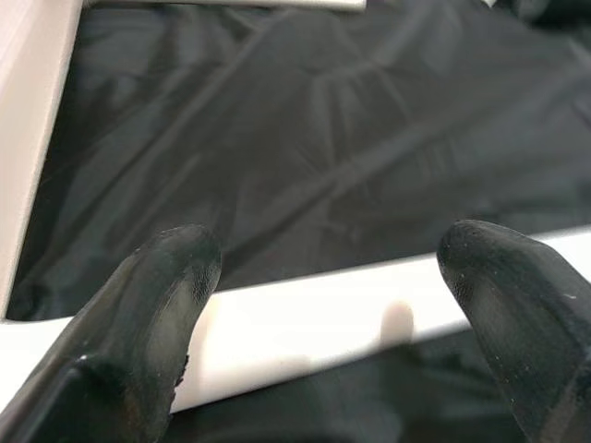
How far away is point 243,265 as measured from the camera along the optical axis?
202 mm

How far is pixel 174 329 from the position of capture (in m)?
0.072

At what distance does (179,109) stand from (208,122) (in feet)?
0.107

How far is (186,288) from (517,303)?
0.213 feet

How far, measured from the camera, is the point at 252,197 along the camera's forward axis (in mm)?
245

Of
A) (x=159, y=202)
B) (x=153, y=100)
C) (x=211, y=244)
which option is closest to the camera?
(x=211, y=244)

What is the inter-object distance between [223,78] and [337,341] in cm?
30.4

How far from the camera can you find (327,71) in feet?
1.313

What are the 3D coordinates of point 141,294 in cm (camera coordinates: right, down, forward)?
(-2.7, 1.3, 6.5)

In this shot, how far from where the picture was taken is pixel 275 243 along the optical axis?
0.219 metres

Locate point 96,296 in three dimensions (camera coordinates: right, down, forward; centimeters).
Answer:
(-3.6, 1.3, 6.6)

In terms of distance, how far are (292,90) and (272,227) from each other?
7.22 inches

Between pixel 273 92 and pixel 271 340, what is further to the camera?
pixel 273 92

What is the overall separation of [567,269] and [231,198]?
0.649 ft

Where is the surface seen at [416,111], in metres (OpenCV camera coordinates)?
(0.109, -0.104, 0.351)

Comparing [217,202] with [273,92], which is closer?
[217,202]

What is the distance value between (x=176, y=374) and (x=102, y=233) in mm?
161

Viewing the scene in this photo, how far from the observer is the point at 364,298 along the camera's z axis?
146 millimetres

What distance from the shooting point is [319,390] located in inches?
5.28

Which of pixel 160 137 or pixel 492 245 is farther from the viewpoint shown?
pixel 160 137

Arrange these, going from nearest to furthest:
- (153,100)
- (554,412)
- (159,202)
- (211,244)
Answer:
(554,412), (211,244), (159,202), (153,100)

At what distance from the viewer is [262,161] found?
0.274 meters

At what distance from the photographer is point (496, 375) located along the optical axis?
0.255 ft
